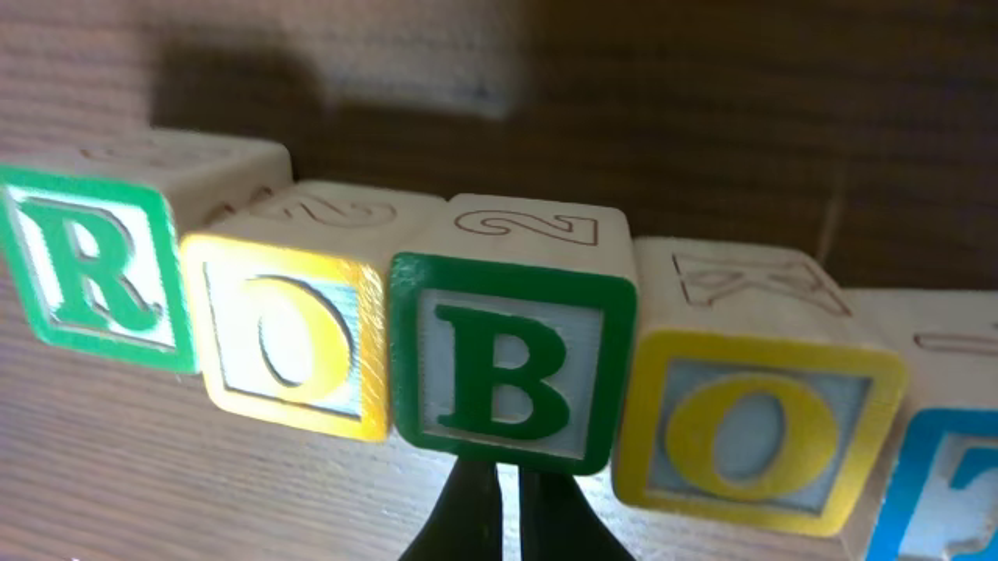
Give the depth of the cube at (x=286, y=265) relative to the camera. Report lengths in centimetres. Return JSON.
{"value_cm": 6}

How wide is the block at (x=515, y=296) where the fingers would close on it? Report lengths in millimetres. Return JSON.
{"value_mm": 29}

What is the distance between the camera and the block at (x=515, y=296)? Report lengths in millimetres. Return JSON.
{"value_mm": 59}

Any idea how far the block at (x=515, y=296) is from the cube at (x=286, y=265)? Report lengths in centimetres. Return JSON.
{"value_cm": 3}

